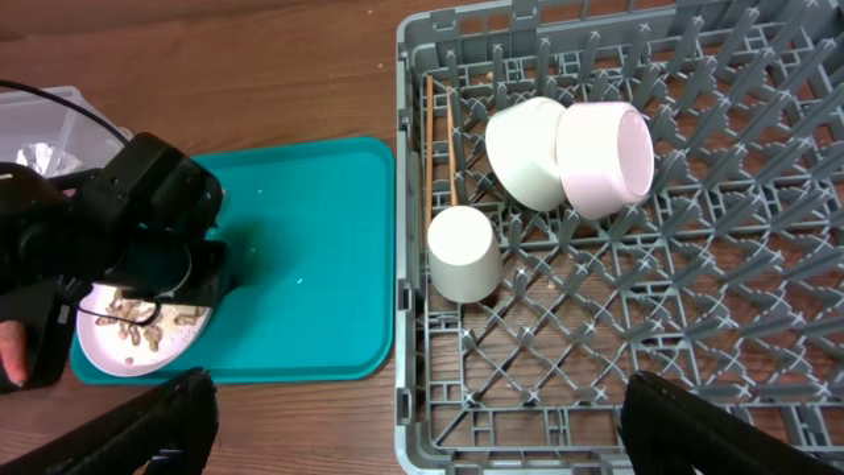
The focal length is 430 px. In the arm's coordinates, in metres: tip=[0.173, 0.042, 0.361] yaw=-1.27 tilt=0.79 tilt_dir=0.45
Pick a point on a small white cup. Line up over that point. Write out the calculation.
Small white cup: pixel (464, 256)
Going straight down, the gripper lands at: (475, 392)
Gap right in the image ≈ -0.001 m
Gap up in the image ≈ 0.107 m
Image right, in the arm's axes = (cos(yaw), sin(yaw)) = (cos(-1.27), sin(-1.27)) = (0.296, -0.955)
Image up, in the arm's axes = (-sin(yaw), cos(yaw)) = (0.955, 0.296)
Move = gap right × image right + gap up × image up = -0.001 × (0.296, -0.955) + 0.107 × (0.955, 0.296) = (0.102, 0.033) m
Target = tip + move = (0.173, 0.042) + (0.102, 0.033) = (0.275, 0.075) m
Distance to move = √(0.102² + 0.033²) = 0.107 m
Lined up before moving (within 0.02 m)? 0.107 ≥ 0.02, so no
